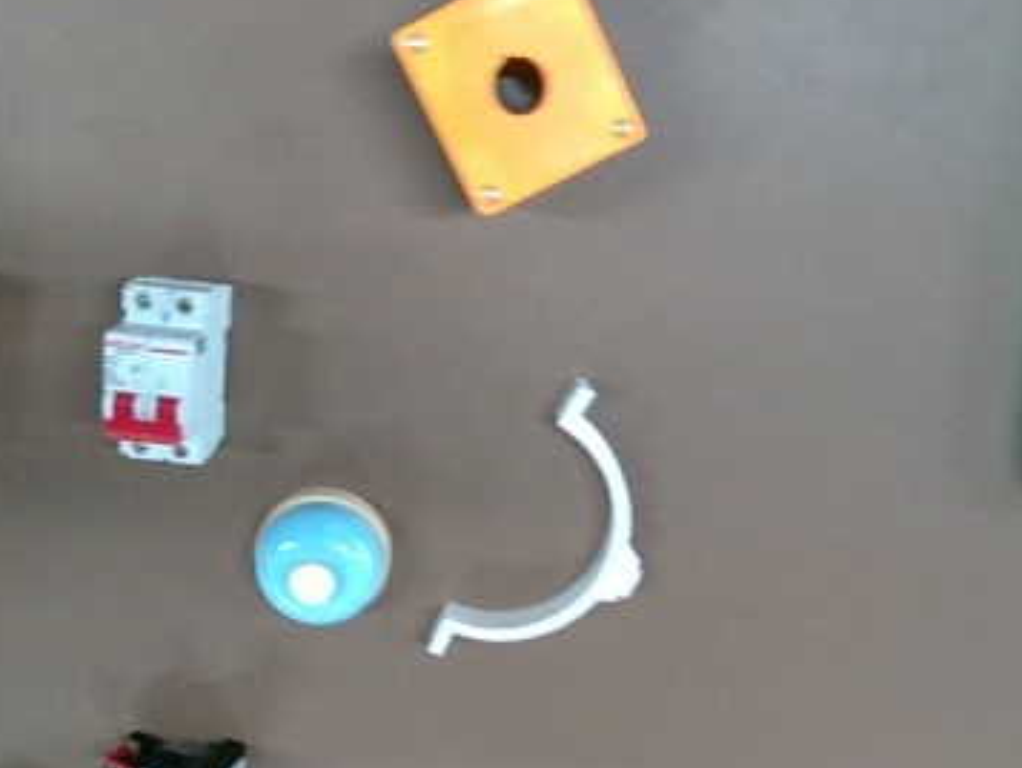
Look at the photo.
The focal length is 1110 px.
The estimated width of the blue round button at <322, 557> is 6.1 cm.
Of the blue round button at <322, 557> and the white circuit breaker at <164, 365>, the blue round button is less tall.
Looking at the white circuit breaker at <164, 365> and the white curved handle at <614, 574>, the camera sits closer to the white circuit breaker.
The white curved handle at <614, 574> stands 1.8 cm high.
